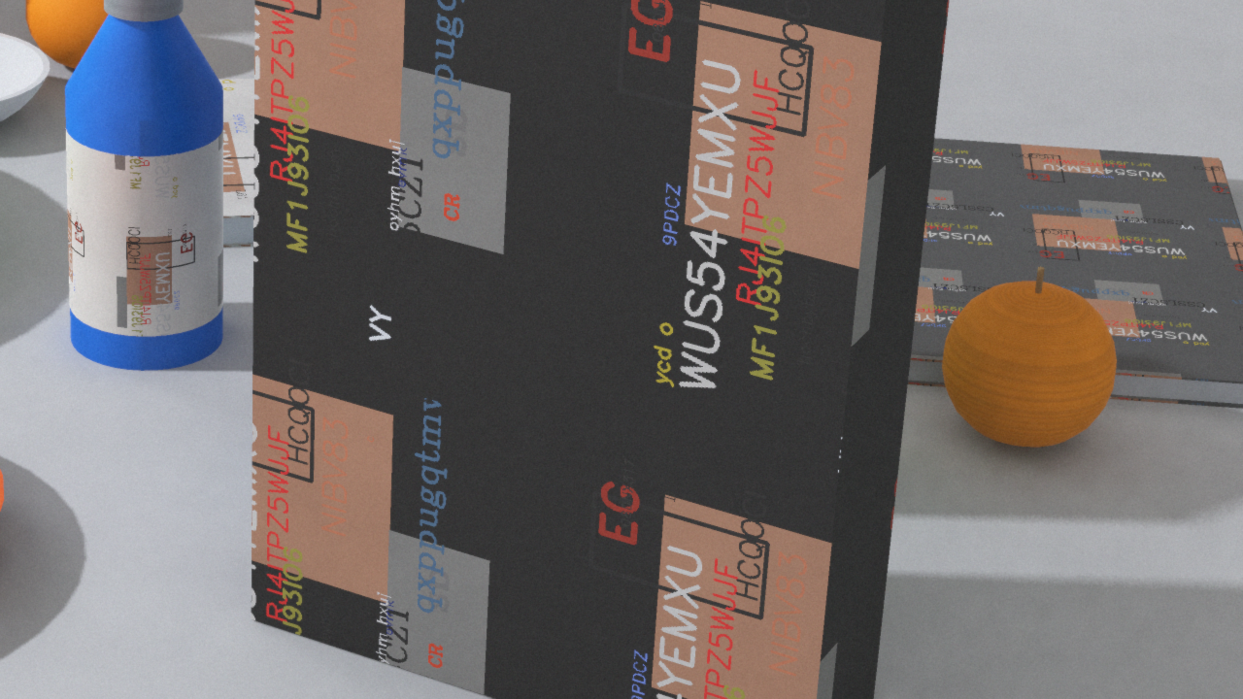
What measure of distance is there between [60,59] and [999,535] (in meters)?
0.56

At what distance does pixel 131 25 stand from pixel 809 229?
0.37 metres

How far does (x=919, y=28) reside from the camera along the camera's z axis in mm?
939

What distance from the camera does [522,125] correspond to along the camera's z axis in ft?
3.21

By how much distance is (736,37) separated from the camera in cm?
93.3

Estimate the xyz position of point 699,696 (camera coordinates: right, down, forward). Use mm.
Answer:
(25, 110, 1031)

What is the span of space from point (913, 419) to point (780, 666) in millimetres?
272

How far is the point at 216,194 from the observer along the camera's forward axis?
1255 mm

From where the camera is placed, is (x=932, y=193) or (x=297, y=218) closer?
(x=297, y=218)

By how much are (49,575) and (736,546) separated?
0.871ft

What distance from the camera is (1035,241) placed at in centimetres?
139.5

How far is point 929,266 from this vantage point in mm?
1366

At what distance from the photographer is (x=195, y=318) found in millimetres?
1267

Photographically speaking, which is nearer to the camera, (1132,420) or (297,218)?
(297,218)

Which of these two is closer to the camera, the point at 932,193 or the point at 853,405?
the point at 853,405

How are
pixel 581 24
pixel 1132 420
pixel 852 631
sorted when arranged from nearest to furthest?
pixel 581 24 → pixel 852 631 → pixel 1132 420

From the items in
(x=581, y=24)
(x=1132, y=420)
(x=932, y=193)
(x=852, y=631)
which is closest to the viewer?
(x=581, y=24)

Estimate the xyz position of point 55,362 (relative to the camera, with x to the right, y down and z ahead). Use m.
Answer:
(-0.221, 0.005, 1.268)

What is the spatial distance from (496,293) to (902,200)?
5.20 inches

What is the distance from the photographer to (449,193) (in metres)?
1.00

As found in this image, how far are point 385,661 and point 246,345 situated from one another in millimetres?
242

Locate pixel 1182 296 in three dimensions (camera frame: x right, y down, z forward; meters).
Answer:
(0.234, -0.022, 1.354)

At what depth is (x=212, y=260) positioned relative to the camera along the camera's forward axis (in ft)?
4.15
